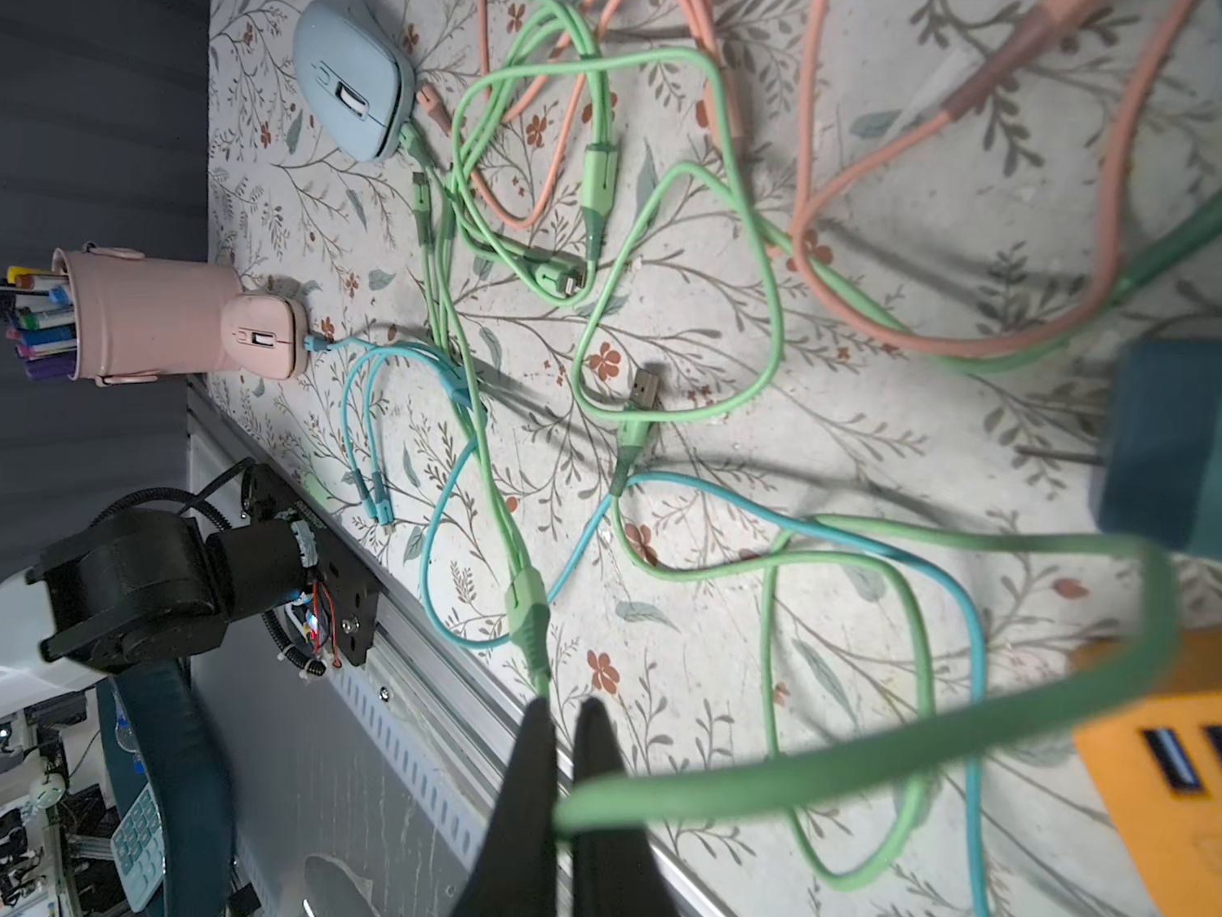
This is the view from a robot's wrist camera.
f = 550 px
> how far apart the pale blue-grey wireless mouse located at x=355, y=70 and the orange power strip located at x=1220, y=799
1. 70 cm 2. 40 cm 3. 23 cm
2
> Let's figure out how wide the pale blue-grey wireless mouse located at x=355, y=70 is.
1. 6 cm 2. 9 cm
2
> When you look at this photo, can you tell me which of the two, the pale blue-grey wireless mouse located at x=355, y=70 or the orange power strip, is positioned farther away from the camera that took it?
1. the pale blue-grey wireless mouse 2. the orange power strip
1
